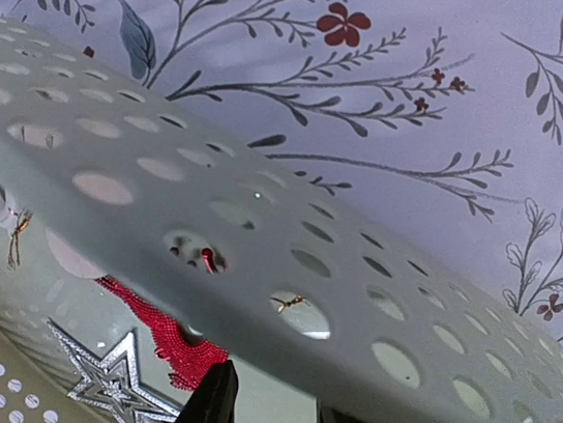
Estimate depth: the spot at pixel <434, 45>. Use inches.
3.5 in
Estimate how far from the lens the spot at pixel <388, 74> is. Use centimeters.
9.5 cm
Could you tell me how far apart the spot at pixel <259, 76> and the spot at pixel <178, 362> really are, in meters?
0.116 m
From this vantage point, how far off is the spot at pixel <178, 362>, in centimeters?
13.6 cm
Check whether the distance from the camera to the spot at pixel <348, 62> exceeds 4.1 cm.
yes
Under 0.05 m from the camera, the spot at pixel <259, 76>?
no
